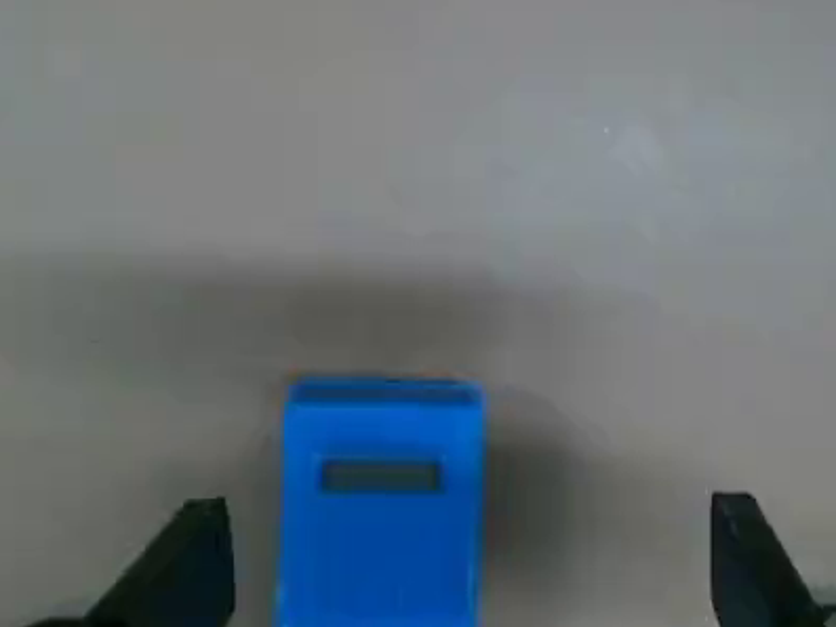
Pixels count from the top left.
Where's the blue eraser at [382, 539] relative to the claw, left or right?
left

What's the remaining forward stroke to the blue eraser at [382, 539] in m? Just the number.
0.050

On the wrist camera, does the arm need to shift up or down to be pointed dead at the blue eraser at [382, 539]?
down

